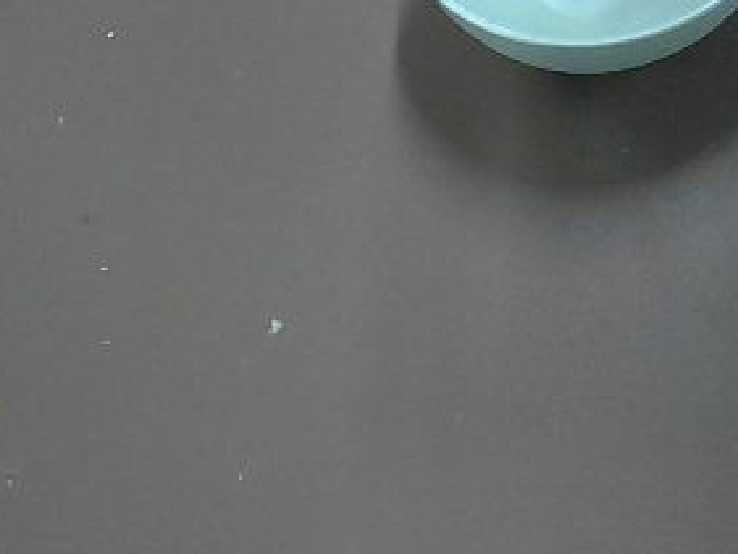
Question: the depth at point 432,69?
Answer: Close to 43.9 centimeters.

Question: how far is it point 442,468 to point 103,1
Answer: Roughly 22.8 centimeters.

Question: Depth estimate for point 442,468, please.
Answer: Estimated at 39.3 centimeters.

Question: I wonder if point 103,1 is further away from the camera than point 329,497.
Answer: yes

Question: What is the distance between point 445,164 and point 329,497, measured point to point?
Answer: They're about 12.2 centimeters apart.

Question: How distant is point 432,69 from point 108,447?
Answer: Roughly 17.4 centimeters in a straight line.

